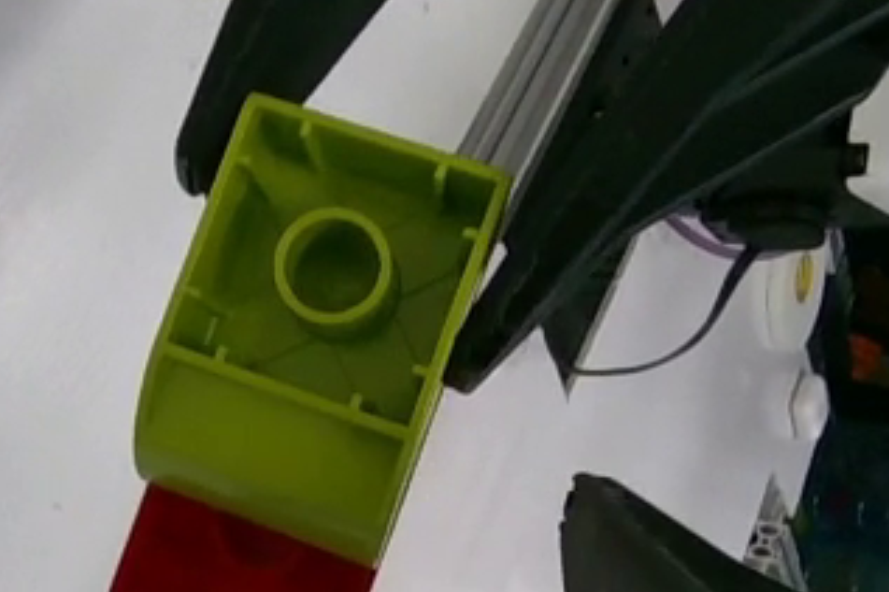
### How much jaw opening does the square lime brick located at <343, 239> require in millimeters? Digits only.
31

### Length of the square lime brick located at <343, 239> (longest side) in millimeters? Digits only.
46

